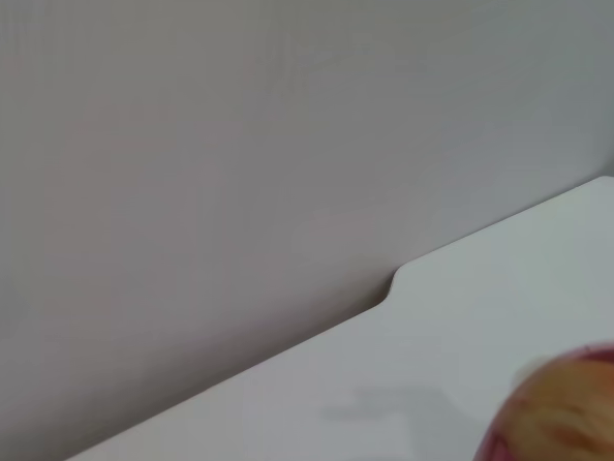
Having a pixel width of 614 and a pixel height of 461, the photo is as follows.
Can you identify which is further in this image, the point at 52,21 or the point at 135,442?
the point at 135,442

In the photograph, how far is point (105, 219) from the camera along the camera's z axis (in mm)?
292

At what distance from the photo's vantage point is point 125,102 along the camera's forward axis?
0.27 metres

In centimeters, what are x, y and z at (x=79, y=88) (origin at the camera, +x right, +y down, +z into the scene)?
(-8.9, -5.6, 24.8)

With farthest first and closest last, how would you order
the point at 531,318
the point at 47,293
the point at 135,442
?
the point at 531,318 → the point at 135,442 → the point at 47,293

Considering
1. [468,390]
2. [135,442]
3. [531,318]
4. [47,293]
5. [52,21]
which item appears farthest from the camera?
[531,318]

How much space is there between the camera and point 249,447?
350mm

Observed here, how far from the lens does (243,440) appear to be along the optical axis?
1.157 ft

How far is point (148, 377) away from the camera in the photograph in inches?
14.76

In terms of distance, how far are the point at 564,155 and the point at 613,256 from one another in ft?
0.36

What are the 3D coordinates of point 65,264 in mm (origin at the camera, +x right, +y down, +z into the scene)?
(-111, 15, 290)

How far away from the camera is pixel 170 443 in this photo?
344 mm

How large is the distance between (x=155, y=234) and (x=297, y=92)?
0.10 metres

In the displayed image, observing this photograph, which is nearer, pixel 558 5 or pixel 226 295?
pixel 226 295

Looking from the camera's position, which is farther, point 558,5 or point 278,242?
point 558,5

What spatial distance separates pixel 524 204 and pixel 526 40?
20.9cm

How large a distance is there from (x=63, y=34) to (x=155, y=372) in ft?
0.70

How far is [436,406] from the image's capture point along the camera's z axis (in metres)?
0.40

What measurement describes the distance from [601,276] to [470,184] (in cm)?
14.7

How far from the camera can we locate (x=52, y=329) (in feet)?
1.00

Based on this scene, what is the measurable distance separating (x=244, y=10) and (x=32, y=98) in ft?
0.32

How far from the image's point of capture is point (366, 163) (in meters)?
0.41

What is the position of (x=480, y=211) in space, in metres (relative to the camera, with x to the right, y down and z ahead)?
(0.154, -0.017, 0.565)
